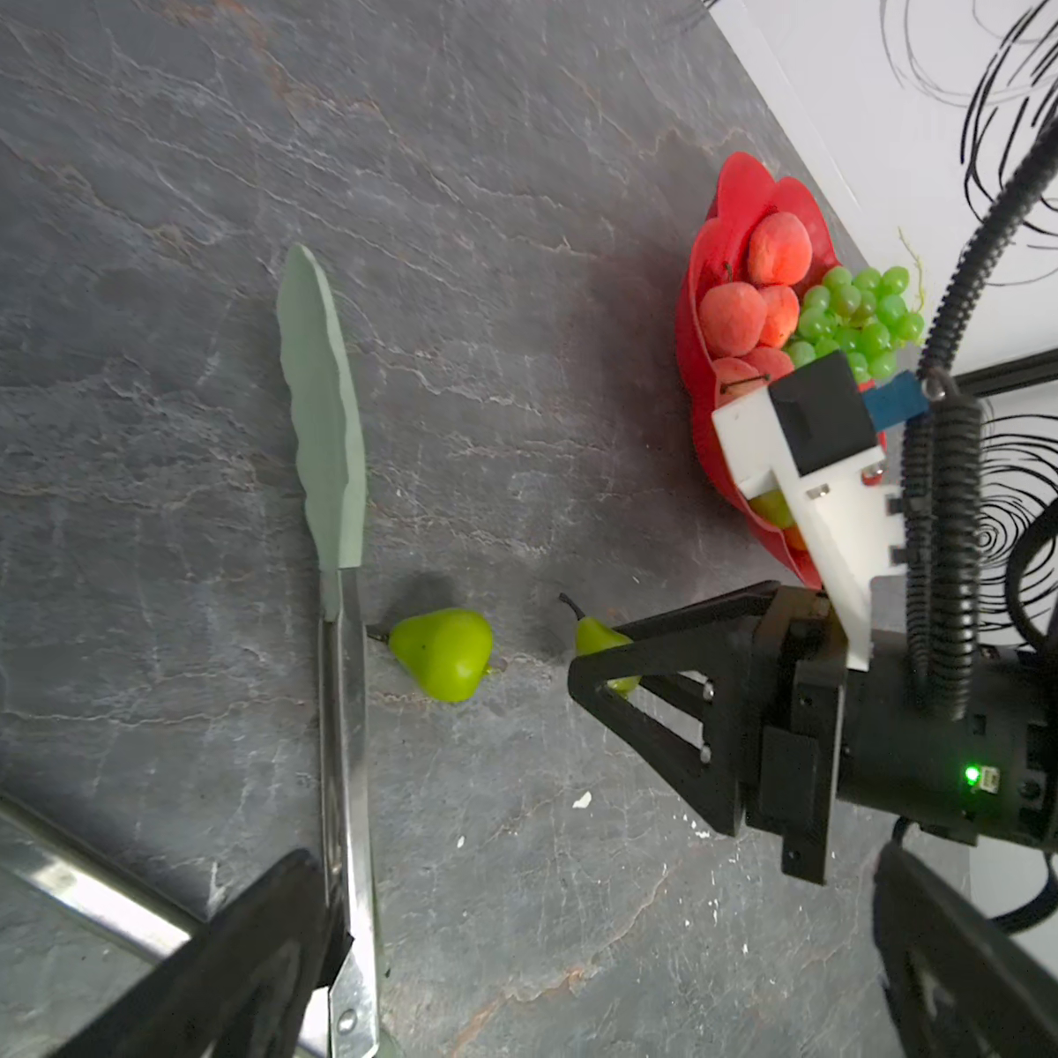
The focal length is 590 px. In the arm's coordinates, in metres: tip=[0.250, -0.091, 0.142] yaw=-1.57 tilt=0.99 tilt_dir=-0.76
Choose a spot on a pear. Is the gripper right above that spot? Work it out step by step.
Pear: at (439, 644)
Spot straight below the gripper: (292, 764)
Error right in the image ≈ 0.035 m
Error up in the image ≈ 0.035 m
Image right, in the arm's axes = (cos(yaw), sin(yaw)) = (cos(-1.57), sin(-1.57)) = (0.001, -1.000)
Image up, in the arm's axes = (-sin(yaw), cos(yaw)) = (1.000, 0.001)
Move = error right * image right + error up * image up = 0.035 * (0.001, -1.000) + 0.035 * (1.000, 0.001) = (0.035, -0.035) m
Target = tip + move = (0.250, -0.091) + (0.035, -0.035) = (0.285, -0.126) m
Distance to move = sqrt(0.035^2 + (-0.035)^2) = 0.049 m
Lined up (within 0.02 m)? 0.049 >= 0.02, so no
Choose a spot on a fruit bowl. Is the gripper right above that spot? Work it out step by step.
Fruit bowl: at (750, 196)
Spot straight below the gripper: (292, 764)
Error right in the image ≈ 0.225 m
Error up in the image ≈ 0.292 m
Image right, in the arm's axes = (cos(yaw), sin(yaw)) = (cos(-1.57), sin(-1.57)) = (0.001, -1.000)
Image up, in the arm's axes = (-sin(yaw), cos(yaw)) = (1.000, 0.001)
Move = error right * image right + error up * image up = 0.225 * (0.001, -1.000) + 0.292 * (1.000, 0.001) = (0.292, -0.225) m
Target = tip + move = (0.250, -0.091) + (0.292, -0.225) = (0.542, -0.316) m
Distance to move = sqrt(0.292^2 + (-0.225)^2) = 0.369 m
Lined up (within 0.02 m)? 0.369 >= 0.02, so no
